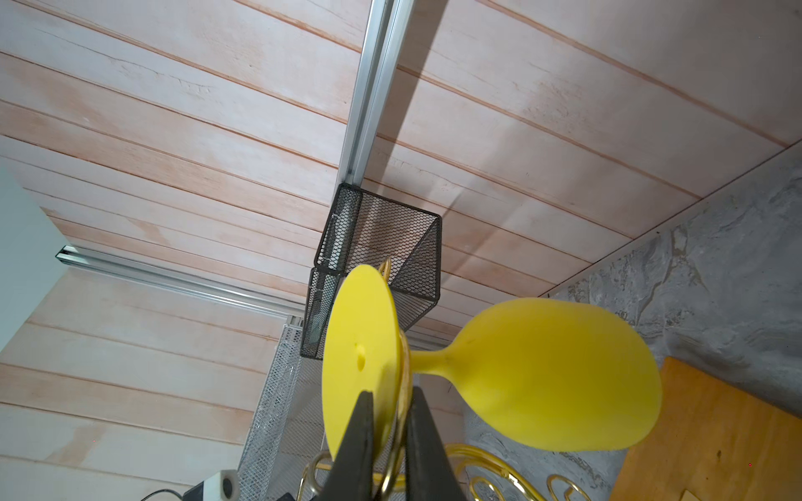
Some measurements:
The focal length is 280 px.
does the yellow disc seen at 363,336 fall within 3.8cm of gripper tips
Yes

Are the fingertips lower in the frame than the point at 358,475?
No

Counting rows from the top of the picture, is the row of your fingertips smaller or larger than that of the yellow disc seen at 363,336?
Larger

